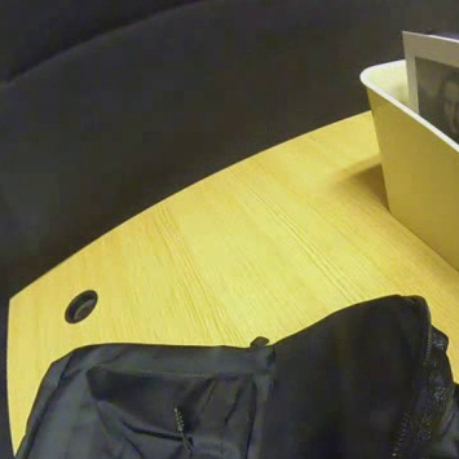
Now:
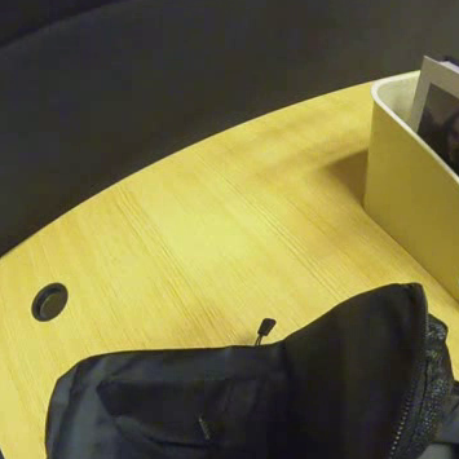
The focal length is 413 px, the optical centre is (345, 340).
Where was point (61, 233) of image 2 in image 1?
[102, 246]
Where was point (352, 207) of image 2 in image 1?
[381, 214]
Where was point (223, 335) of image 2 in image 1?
[224, 337]
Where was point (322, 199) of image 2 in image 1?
[351, 209]
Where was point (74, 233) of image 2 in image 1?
[113, 246]
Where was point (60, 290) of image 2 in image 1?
[92, 296]
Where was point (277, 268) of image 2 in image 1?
[291, 274]
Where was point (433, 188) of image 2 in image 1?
[433, 161]
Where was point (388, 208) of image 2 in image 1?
[407, 202]
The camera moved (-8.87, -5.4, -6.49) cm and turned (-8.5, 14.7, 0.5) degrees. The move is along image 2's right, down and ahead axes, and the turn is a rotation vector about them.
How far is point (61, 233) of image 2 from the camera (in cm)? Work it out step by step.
Match in image 1: (102, 246)
Lens distortion: too large to triangulate
Estimated depth ≈ 45.8 cm
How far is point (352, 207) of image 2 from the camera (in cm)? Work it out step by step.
Match in image 1: (381, 214)
Lens distortion: too large to triangulate
Estimated depth ≈ 50.1 cm
